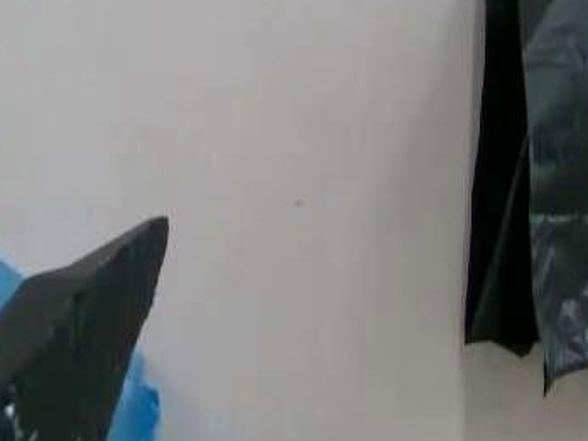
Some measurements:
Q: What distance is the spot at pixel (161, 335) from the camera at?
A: That's 0.638 metres.
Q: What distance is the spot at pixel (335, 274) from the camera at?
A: That's 0.587 metres.
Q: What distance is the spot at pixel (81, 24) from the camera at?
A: That's 0.592 metres.
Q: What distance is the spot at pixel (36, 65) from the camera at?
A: That's 0.608 metres.
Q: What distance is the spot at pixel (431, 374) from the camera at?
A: That's 0.585 metres.
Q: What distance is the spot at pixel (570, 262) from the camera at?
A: That's 0.373 metres.
